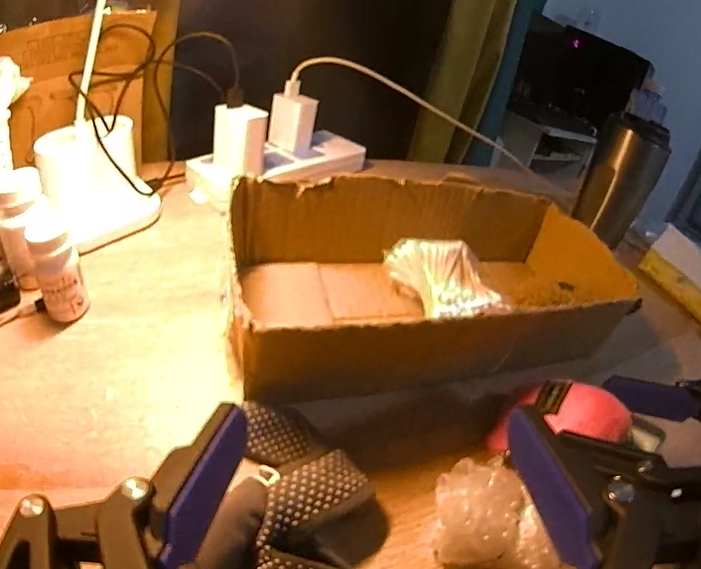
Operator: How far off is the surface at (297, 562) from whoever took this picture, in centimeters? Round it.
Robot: 12 centimeters
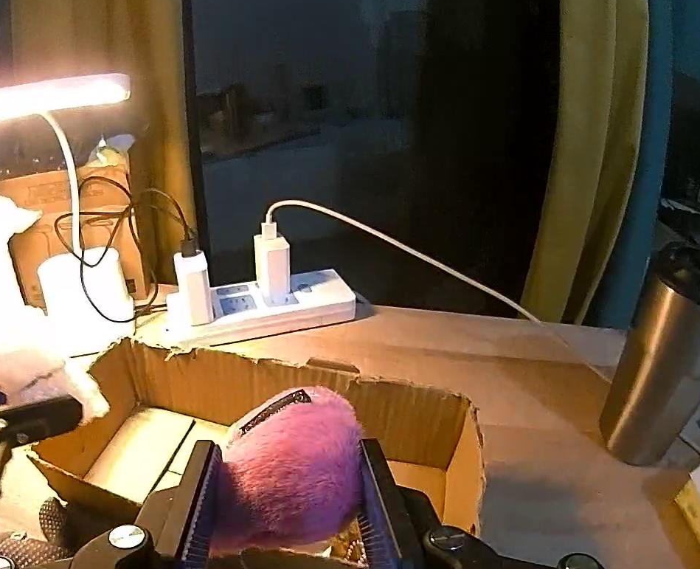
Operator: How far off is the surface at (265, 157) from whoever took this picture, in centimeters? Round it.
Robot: 82 centimeters
